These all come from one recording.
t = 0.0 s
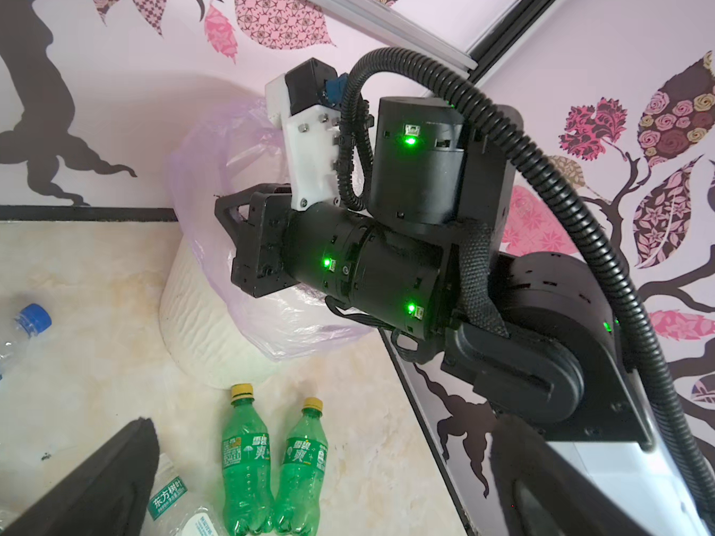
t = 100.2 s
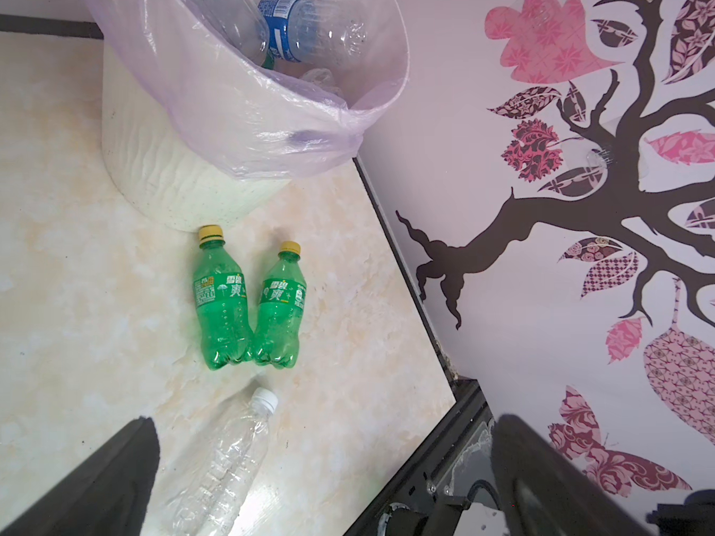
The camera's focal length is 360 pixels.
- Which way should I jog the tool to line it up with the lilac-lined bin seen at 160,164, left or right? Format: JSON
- {"value": "left"}
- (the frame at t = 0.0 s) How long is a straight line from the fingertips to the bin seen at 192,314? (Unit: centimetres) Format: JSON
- {"value_cm": 36}
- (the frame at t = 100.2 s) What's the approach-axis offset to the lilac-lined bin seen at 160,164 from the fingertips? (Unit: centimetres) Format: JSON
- {"value_cm": 28}
